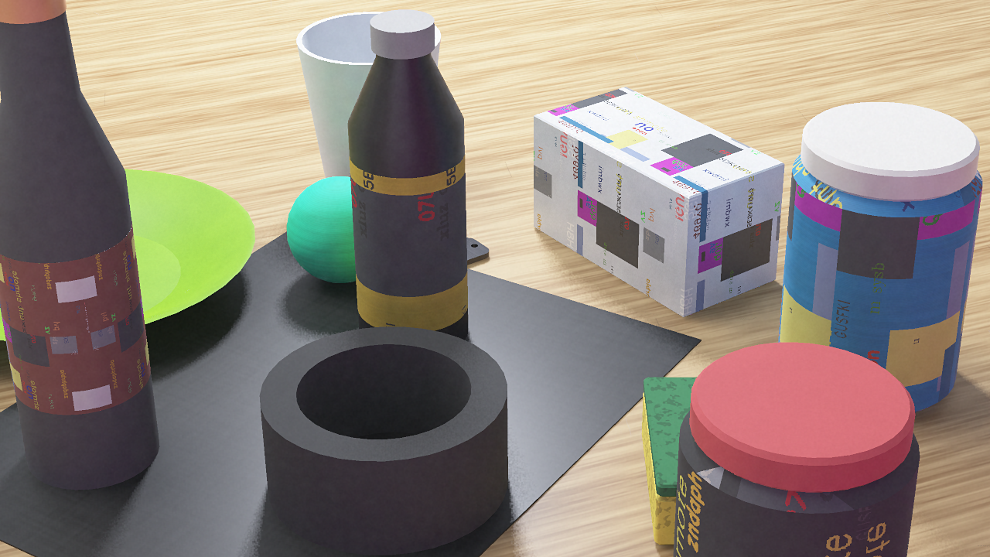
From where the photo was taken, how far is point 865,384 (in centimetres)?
65.6

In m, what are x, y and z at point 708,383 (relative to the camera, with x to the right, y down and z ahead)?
(0.080, 0.039, 0.658)

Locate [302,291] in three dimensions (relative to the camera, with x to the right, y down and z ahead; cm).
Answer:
(-10.3, 0.7, 93.6)

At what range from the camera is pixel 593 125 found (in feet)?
3.122

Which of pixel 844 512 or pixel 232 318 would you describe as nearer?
pixel 844 512

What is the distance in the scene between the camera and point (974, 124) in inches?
43.99

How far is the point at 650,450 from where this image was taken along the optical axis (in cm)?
76.4

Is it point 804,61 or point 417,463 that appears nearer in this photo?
point 417,463

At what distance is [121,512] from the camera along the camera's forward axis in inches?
30.20

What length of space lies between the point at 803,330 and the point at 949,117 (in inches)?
4.68

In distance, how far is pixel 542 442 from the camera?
811 mm

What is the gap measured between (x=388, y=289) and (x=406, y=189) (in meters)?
0.057

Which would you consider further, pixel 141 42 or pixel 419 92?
pixel 141 42

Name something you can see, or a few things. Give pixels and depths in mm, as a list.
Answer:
- bottle [408,184]: 828 mm

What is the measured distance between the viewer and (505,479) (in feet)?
2.533

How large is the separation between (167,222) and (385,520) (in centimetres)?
32.0

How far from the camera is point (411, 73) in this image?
2.676 feet

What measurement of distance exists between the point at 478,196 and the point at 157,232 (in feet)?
0.616
